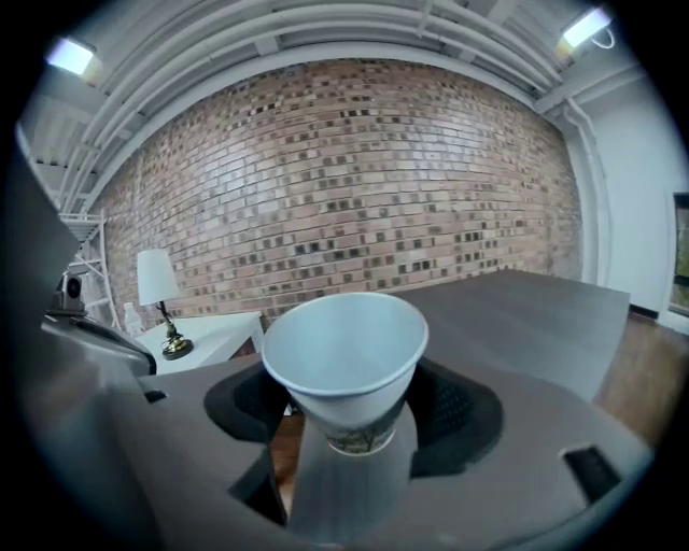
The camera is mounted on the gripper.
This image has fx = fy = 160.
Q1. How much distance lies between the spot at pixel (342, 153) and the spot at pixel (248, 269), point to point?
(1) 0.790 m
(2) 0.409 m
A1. (1) 0.790 m

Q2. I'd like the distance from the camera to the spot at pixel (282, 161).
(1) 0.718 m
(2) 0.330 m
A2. (1) 0.718 m

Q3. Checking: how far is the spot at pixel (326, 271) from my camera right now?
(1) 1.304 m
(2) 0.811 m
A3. (2) 0.811 m

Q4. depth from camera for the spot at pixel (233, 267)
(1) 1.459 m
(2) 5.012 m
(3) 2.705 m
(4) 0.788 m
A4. (4) 0.788 m

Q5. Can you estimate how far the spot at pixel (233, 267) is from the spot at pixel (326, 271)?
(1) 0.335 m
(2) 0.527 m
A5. (2) 0.527 m

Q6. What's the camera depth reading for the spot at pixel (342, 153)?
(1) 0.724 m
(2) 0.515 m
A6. (1) 0.724 m

